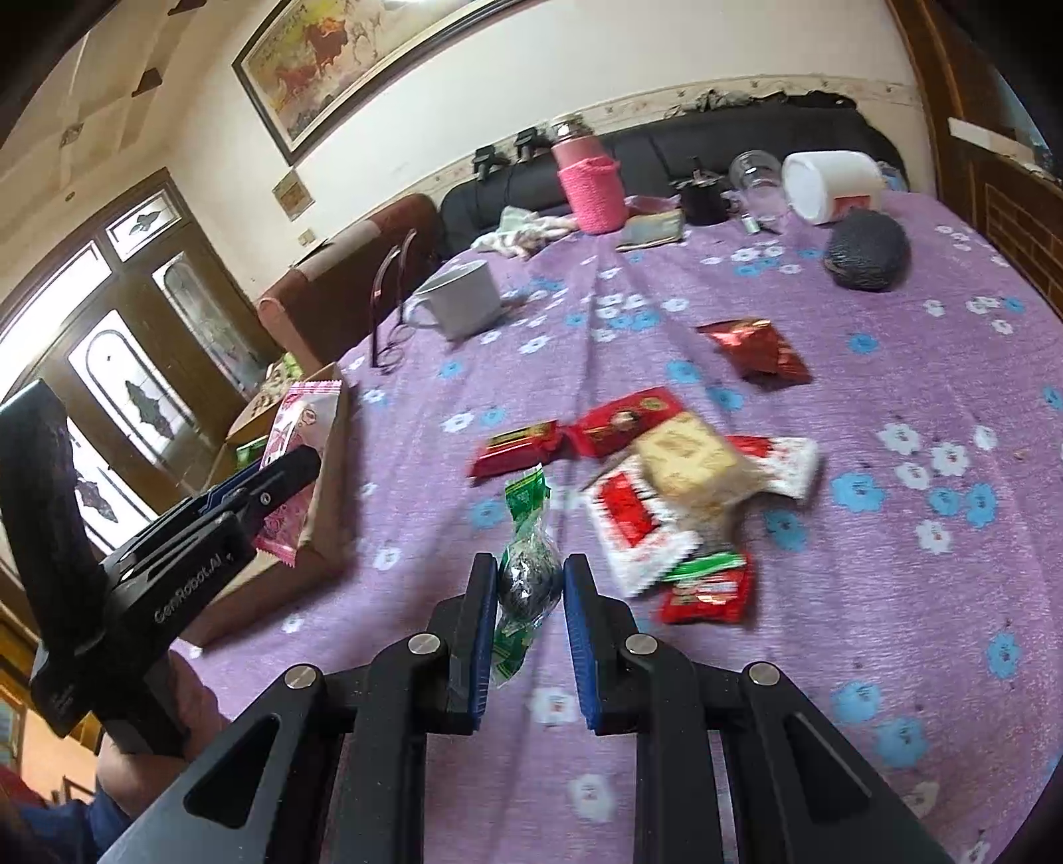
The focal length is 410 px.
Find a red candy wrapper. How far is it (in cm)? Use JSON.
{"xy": [755, 346], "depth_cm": 20.8}
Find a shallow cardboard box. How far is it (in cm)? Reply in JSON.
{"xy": [267, 583], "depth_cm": 23.7}
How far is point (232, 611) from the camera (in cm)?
24.3
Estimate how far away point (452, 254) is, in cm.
160.9
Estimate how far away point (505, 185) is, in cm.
136.1
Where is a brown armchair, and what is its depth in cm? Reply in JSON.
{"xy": [315, 310], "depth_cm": 129.0}
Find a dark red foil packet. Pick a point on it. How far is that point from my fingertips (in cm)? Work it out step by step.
Where the fingertips would meet: at (528, 571), depth ≈ 12.9 cm
Dark red foil packet: at (533, 445), depth ≈ 24.3 cm
Ahead = object depth − fingertip depth = 24.3 − 12.9 = 11.4 cm
Right of the fingertips ≈ 0.4 cm
Down from the fingertips ≈ -4.4 cm
Total distance = √(ahead² + right² + down²) = √(11.4² + 0.4² + (-4.4)²) = 12.2 cm
